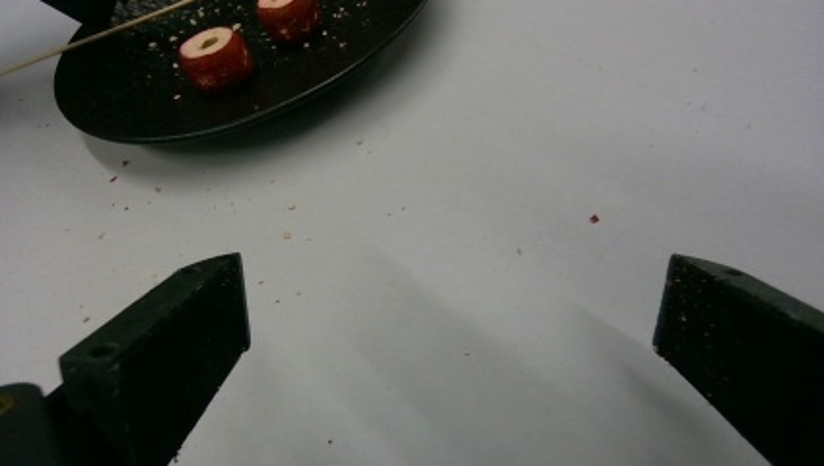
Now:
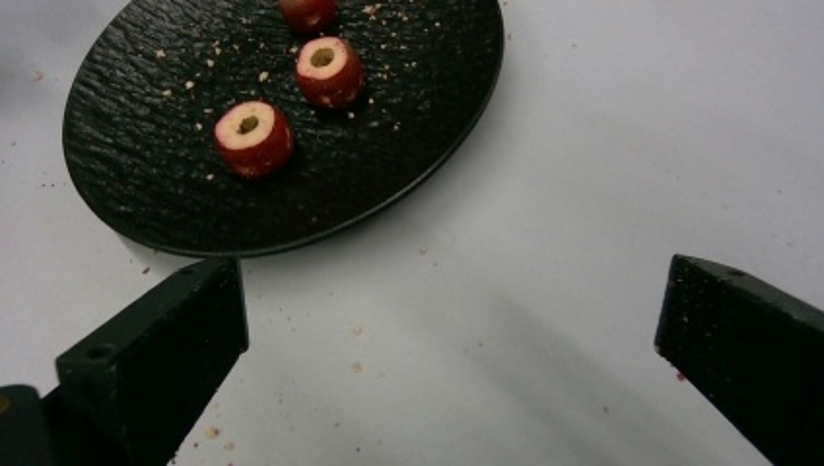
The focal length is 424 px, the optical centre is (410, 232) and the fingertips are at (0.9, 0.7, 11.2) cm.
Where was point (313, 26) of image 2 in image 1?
out of view
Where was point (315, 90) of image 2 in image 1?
[272, 19]
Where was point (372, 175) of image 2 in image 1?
[315, 78]
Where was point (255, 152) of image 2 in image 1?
[211, 60]
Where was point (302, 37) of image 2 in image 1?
out of view
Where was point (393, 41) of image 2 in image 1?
out of view
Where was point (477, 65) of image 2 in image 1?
out of view
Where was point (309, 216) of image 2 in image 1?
[254, 107]
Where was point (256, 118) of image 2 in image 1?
[216, 37]
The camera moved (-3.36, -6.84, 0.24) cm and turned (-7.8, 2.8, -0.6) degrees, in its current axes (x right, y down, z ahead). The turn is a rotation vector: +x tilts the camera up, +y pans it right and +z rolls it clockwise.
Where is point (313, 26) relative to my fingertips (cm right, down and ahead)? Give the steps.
In image 1: out of view, so can't triangulate
Depth by eye ≈ 21.3 cm
Right of the camera ≈ -4.9 cm
Down from the camera ≈ -10.5 cm
Offset = (right, down, depth) - fingertips = (-4.9, -10.5, 21.3) - (0.9, 0.7, 11.2) = (-5.8, -11.2, 10.1) cm
Between the fingers? no
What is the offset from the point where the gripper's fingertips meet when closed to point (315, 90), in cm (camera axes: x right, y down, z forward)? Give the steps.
In image 1: (272, 19)
Lens distortion: small
Corrected for the turn = (272, 19) rotated by (7.8, -2.8, 0.6) degrees = (239, -66)
Shift in y = -66 - 90 = -156 px
Pixels from centre = -66 - 232 = -298 px
Depth = (focal length × move down - pixels from centre × move ahead) / shift = (424 × (-6.84) - (-298) × 0.24) / (-156) = (-2900.16 - (-71.52)) / (-156) = -2828.64 / (-156) = 18.1 cm
Right of the camera = (x - centre x) × depth / focal length = (315 - 410) × 18.1 / 424 = -4.1 cm
Down from the camera = (y - centre y) × depth / focal length = (90 - 232) × 18.1 / 424 = -6.1 cm
Offset = (right, down, depth) - fingertips = (-4.1, -6.1, 18.1) - (0.9, 0.7, 11.2) = (-5.0, -6.8, 6.9) cm
Between the fingers? no
